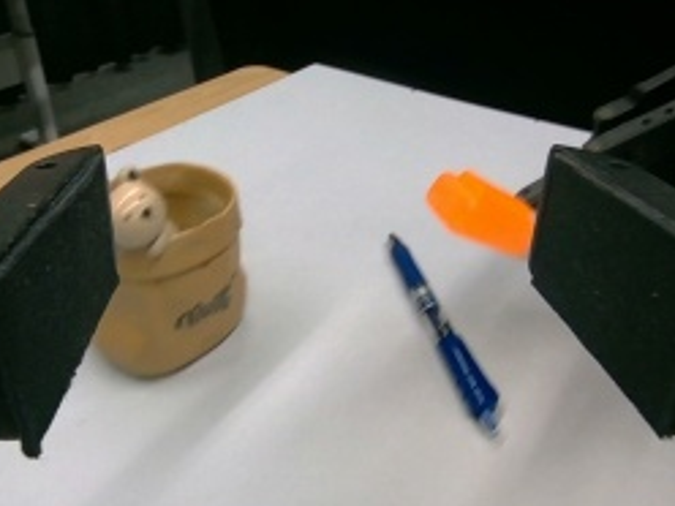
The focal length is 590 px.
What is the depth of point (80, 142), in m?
0.552
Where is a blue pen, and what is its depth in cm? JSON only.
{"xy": [480, 395], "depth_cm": 26.6}
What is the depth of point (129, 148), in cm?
50.6
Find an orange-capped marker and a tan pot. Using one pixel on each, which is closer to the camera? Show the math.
Orange-capped marker: pixel (480, 210), depth ≈ 21.1 cm
Tan pot: pixel (172, 314), depth ≈ 27.1 cm
Compare the depths: 21.1 < 27.1
Closer to the camera: orange-capped marker
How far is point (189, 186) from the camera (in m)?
0.313
